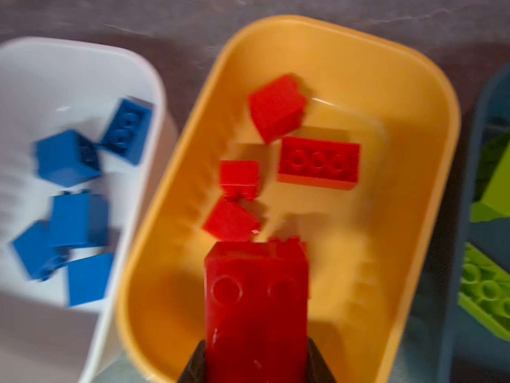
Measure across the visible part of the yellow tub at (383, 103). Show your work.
Real size ≈ 16.3 cm
Edge pixels: (161, 181), (423, 257)
Apparent size = √((423 − 161)² + (257 − 181)²) = 273 px
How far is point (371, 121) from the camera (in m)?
0.22
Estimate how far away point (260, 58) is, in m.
0.20
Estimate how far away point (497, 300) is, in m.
0.18
